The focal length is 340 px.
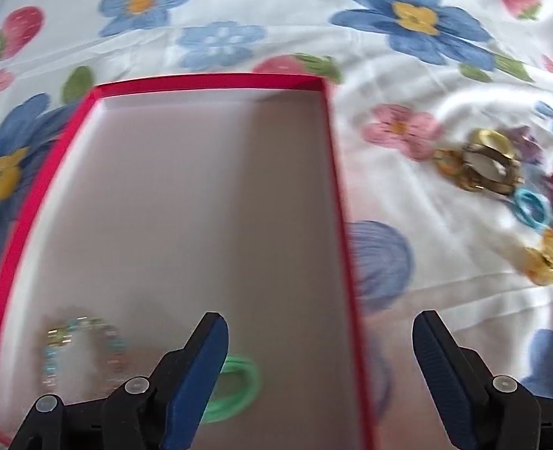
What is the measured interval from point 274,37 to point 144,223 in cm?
31.2

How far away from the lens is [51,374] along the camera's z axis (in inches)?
6.15

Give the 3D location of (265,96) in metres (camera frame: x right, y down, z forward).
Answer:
(-0.012, -0.112, 0.285)

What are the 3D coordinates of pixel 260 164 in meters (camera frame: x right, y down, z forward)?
(-0.012, -0.044, 0.248)

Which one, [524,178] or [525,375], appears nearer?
[525,375]

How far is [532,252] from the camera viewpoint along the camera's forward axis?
0.204 metres

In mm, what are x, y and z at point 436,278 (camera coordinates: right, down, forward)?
(99, 34, 196)

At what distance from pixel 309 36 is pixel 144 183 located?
30.3 centimetres

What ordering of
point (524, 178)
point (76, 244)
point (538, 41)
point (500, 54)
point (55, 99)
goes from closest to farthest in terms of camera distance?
point (76, 244), point (524, 178), point (55, 99), point (500, 54), point (538, 41)

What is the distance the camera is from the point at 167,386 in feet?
0.244

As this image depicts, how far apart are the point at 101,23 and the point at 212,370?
1.719ft

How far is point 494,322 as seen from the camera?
0.172 meters

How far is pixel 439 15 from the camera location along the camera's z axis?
44.9 centimetres

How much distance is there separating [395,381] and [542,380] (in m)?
0.097

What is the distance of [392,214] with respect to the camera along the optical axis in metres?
0.228

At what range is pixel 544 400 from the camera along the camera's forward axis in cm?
5.8

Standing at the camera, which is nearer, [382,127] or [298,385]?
[298,385]

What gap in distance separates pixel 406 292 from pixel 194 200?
15.0 cm

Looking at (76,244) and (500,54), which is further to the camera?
(500,54)

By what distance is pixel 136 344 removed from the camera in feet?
0.563

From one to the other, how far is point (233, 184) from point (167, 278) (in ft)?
0.264

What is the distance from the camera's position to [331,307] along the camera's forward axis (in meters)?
0.183

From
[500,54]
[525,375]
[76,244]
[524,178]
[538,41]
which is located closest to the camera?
[525,375]
